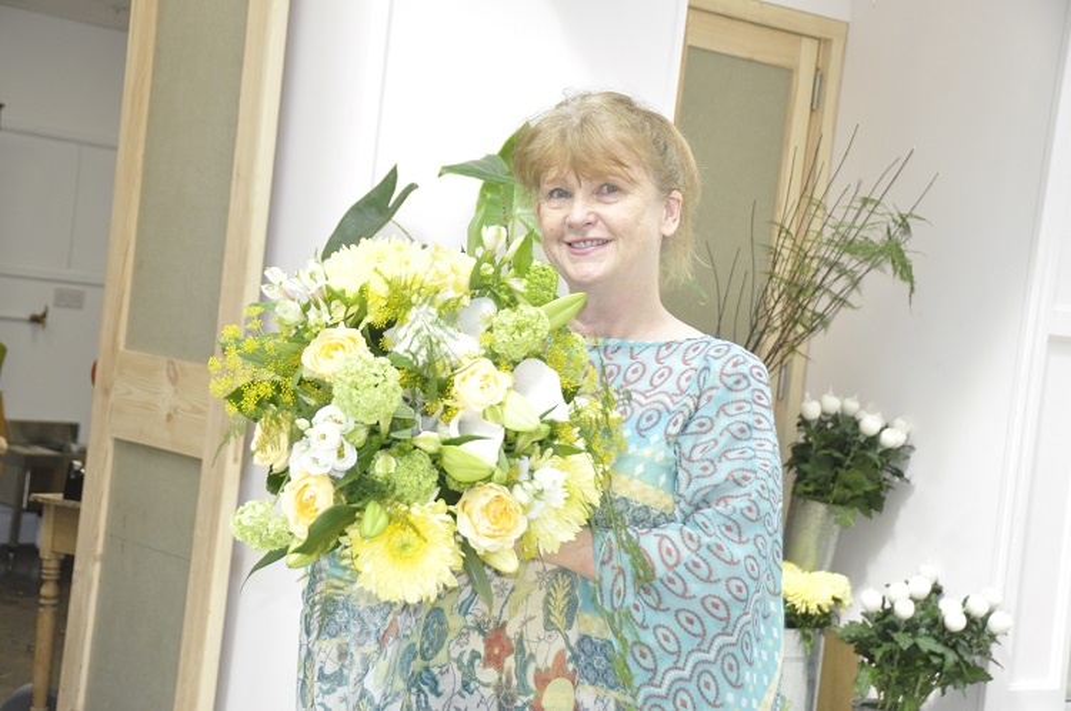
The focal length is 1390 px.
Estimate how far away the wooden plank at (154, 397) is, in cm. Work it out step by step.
Endpoints: (109, 394), (210, 414)
Physical span ≈ 21.1 cm
Apparent span = sqrt((210 - 109)^2 + (414 - 394)^2) = 103 px
Distance from the camera = focal length * physical span / apparent span = 1390 * 21.1 / 103 = 284.7 cm
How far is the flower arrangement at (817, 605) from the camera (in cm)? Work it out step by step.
Endpoints: (809, 570), (809, 650)
Physical span ≈ 22.7 cm
Apparent span = 650 - 570 = 80 px
Distance from the camera = focal length * physical span / apparent span = 1390 * 22.7 / 80 = 394.4 cm
